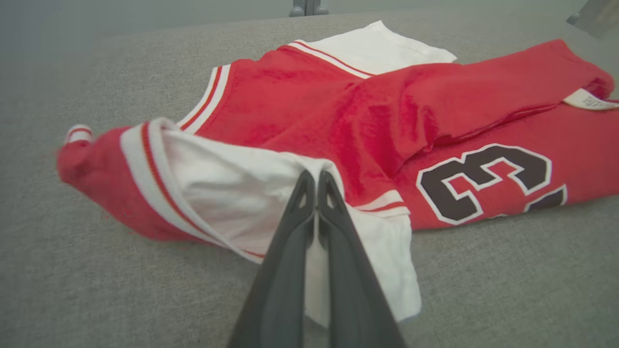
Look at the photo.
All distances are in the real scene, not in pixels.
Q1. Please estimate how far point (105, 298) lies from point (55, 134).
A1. 14.5 centimetres.

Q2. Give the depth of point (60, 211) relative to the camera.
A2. 14.4 centimetres.

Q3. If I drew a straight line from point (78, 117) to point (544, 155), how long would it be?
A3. 34.8 centimetres.

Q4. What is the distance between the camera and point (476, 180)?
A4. 14.5 centimetres.

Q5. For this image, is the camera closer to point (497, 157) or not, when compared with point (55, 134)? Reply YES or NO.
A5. YES.

